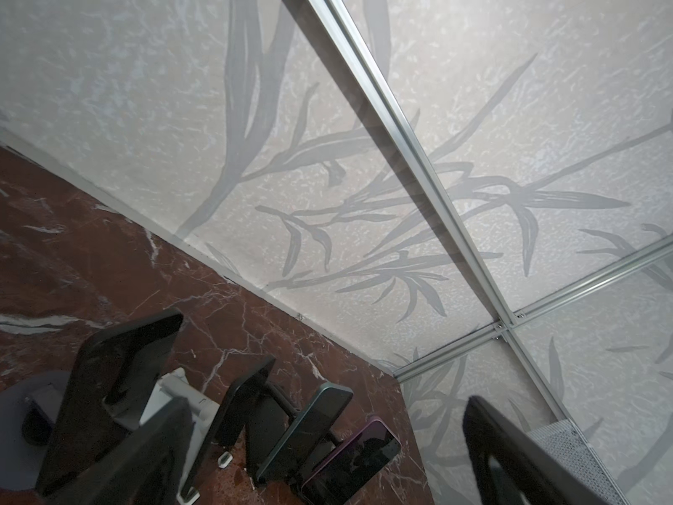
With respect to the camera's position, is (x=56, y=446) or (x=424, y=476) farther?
(x=424, y=476)

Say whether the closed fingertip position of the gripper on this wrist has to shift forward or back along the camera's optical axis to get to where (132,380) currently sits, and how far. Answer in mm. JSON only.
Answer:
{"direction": "forward", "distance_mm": 120}

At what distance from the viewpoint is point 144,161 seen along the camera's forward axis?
1.356 ft

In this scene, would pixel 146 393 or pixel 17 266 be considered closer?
pixel 146 393

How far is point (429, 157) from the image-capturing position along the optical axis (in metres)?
0.492

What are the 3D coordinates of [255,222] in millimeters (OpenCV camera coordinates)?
(-149, -52, 516)

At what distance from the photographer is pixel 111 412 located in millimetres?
214

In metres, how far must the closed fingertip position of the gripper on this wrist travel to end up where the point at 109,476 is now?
0.057

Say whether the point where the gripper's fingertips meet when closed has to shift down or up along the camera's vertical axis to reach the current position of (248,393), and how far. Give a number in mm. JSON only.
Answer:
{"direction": "down", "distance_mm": 81}

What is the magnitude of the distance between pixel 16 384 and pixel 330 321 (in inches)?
22.72

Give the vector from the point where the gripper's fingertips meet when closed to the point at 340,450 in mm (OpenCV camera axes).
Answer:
(10, 211, 306)

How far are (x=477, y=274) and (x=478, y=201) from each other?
16.8 centimetres

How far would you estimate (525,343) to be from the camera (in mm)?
826

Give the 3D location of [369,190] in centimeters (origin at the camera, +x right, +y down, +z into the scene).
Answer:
(5.9, -10.6, 51.6)

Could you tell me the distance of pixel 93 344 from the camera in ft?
0.540

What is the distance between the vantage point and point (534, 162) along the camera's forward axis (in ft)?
1.761

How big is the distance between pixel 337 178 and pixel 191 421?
0.435 m

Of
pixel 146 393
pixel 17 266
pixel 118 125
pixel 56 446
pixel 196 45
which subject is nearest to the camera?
pixel 56 446

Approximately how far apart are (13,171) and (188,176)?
19.0 centimetres

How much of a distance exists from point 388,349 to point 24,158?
0.870 meters

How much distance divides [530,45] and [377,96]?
0.775 feet

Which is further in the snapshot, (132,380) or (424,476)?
(424,476)

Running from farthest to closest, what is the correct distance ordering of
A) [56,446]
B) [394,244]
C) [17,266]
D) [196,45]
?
[394,244] → [196,45] → [17,266] → [56,446]

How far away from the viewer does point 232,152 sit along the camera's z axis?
430 mm

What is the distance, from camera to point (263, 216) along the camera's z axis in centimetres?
51.2

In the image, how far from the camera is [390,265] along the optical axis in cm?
65.6

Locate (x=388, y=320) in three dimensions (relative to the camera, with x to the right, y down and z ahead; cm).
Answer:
(14.3, 17.5, 79.3)
